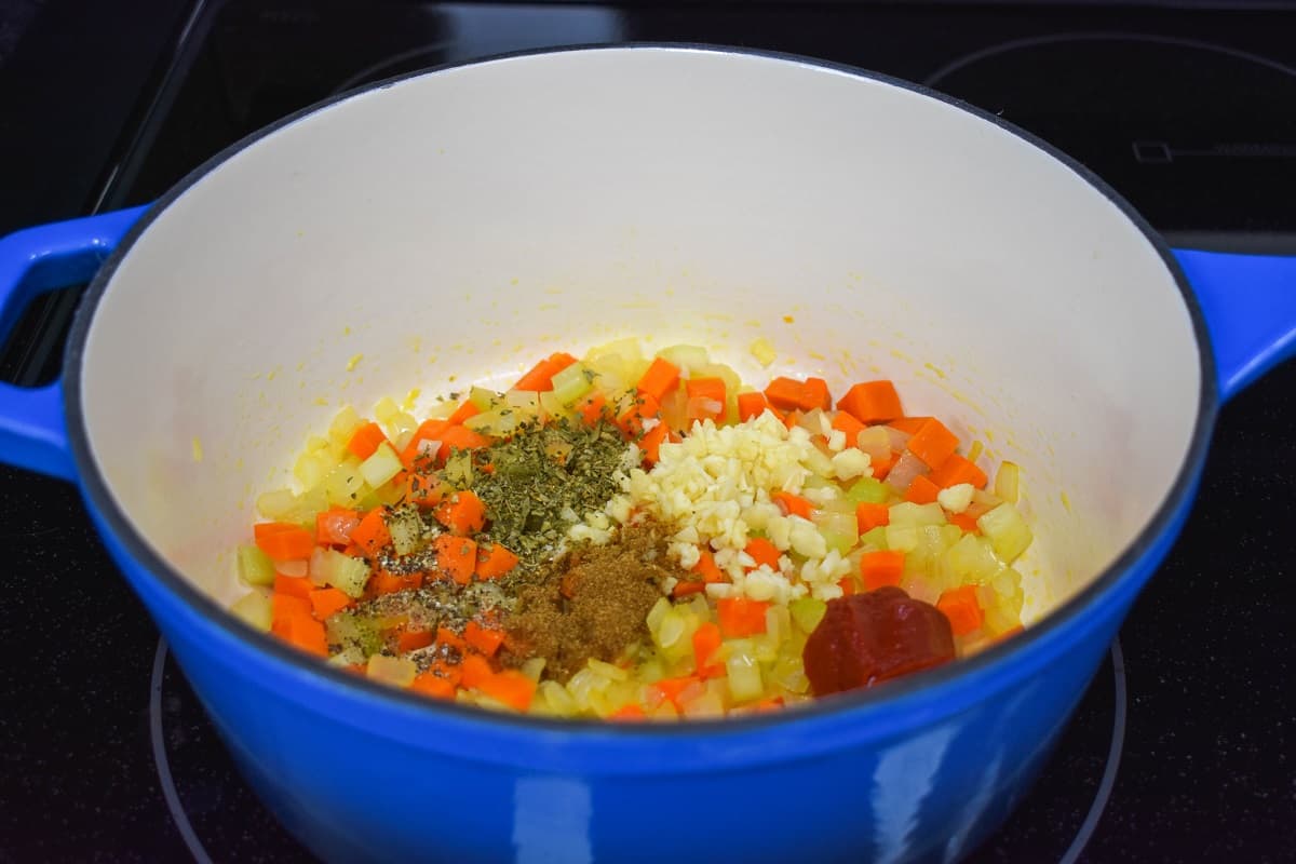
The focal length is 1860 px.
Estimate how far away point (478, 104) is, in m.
0.54
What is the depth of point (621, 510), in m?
0.53
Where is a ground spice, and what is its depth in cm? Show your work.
Pixel: (590, 603)
Endpoints: (507, 663), (665, 544)
Span in the image = sqrt((665 - 507)^2 + (663 - 544)^2) = 198 px
Real span: about 5.3 cm
Distance = focal length * real span / span in the image = 1860 * 5.3 / 198 = 49.8 cm
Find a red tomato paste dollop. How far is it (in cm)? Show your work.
Pixel: (875, 640)
Endpoints: (802, 658), (948, 621)
Span in the image = sqrt((948 - 802)^2 + (658 - 621)^2) = 151 px
Real span: about 3.8 cm
Distance = focal length * real span / span in the image = 1860 * 3.8 / 151 = 46.8 cm
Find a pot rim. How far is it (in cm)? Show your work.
Pixel: (732, 726)
Endpoints: (71, 446), (1191, 493)
Span in the image = sqrt((1191 - 71)^2 + (493 - 446)^2) = 1121 px
Real span: about 22.8 cm
Distance = focal length * real span / span in the image = 1860 * 22.8 / 1121 = 37.8 cm
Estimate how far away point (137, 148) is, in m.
0.61
